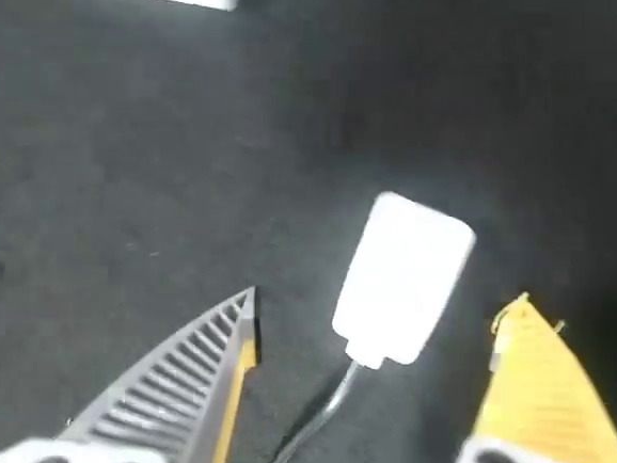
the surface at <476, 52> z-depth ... 16.8 cm.
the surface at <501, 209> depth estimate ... 17.2 cm.
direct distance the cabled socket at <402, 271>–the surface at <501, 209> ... 4.5 cm.
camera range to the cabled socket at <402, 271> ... 15.5 cm.
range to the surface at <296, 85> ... 18.1 cm.
